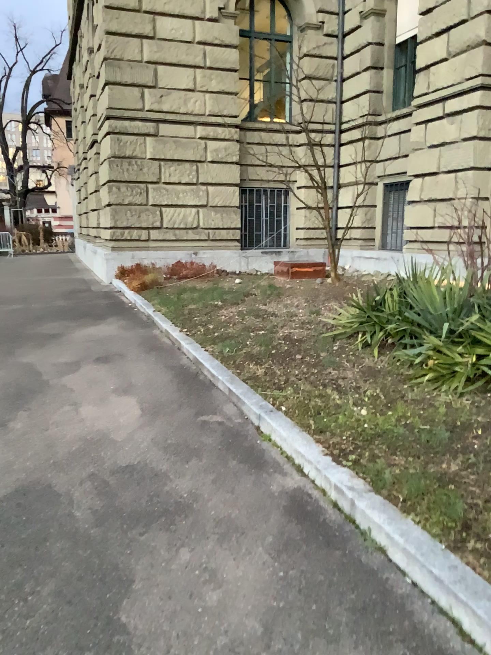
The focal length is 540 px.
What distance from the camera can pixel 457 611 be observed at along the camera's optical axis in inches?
76.4

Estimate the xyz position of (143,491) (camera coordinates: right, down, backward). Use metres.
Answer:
(-0.55, 0.93, -2.94)

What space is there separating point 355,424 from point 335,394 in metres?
0.62

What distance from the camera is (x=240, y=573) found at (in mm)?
2275

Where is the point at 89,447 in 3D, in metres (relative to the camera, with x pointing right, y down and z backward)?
(-1.00, 0.83, -3.51)

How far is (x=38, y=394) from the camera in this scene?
14.9 ft

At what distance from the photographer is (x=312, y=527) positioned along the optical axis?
2617 millimetres

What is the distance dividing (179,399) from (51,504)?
1701mm

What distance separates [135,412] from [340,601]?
2.39 m

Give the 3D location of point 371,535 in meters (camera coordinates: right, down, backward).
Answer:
(0.57, 0.97, -2.44)

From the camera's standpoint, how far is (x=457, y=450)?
10.1 ft

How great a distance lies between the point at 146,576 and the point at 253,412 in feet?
5.77

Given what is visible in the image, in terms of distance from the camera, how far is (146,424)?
3.89 metres

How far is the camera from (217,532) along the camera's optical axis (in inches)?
101

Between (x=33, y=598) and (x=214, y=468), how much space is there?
4.25 ft

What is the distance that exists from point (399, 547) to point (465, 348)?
2.49m

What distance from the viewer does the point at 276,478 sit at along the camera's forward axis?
10.2 ft

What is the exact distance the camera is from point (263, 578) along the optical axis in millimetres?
2246
